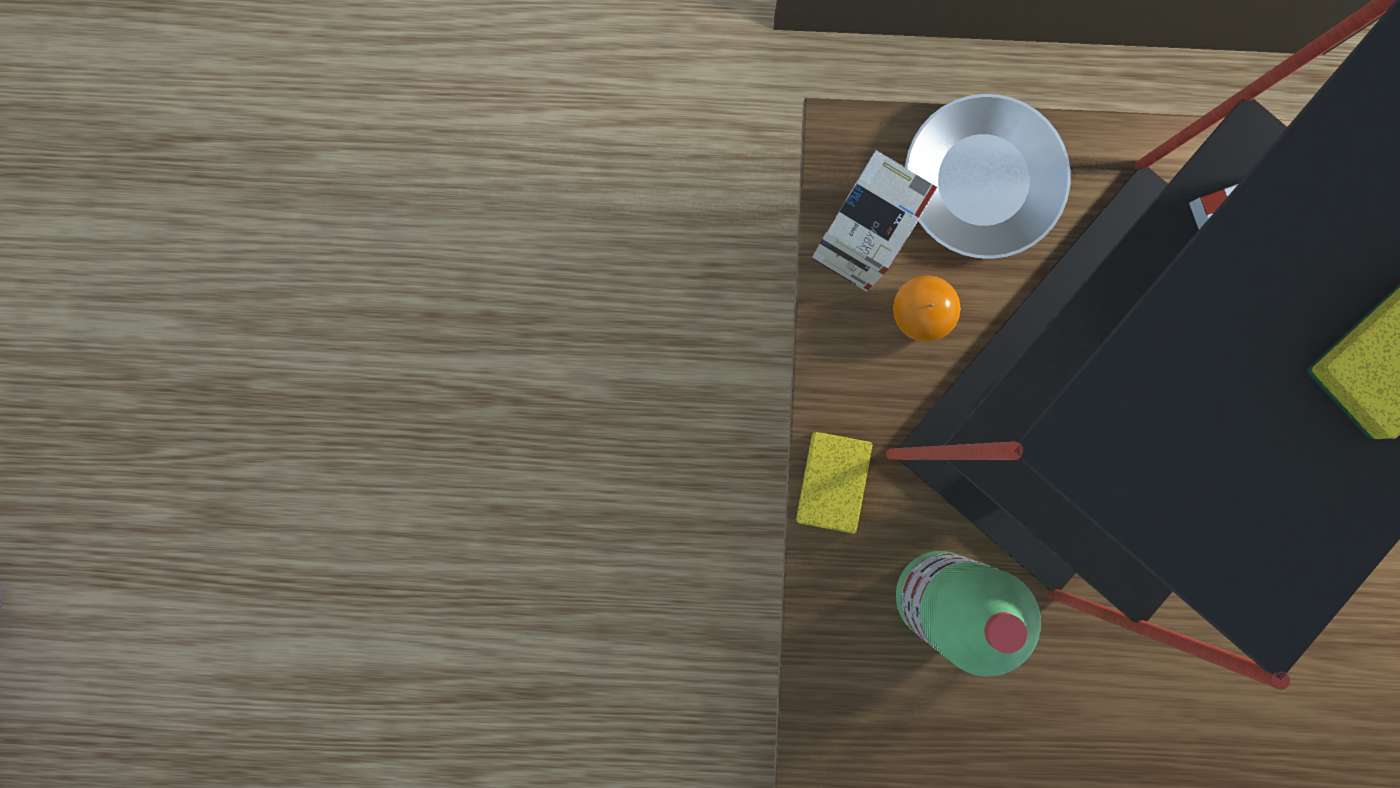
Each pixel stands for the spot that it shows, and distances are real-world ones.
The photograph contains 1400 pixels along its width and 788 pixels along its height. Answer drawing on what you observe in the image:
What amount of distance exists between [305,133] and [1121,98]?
117.8 centimetres

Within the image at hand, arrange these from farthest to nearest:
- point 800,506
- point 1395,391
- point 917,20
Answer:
point 917,20
point 800,506
point 1395,391

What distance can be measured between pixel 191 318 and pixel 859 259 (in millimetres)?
1171

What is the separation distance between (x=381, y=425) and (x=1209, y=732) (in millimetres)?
1192

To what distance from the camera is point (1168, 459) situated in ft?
2.864

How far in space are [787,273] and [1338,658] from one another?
0.937m

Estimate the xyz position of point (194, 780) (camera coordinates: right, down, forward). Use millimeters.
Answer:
(-714, 546, 2054)

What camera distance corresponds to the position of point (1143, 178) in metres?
1.429

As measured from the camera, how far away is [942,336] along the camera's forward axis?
1.398 meters

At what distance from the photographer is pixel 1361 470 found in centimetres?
87.3

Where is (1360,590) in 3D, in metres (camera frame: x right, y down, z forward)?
(0.647, 0.193, 1.424)

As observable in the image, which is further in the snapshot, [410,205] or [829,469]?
[410,205]

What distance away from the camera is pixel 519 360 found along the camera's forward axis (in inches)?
81.90

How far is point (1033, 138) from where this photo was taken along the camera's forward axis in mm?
1431

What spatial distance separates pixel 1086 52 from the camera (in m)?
2.100

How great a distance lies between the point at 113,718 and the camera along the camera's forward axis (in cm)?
205.8

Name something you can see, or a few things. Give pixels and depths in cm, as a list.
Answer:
- bottle (969, 612): 115.6 cm
- box (874, 221): 127.2 cm

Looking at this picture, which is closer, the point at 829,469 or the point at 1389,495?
the point at 1389,495
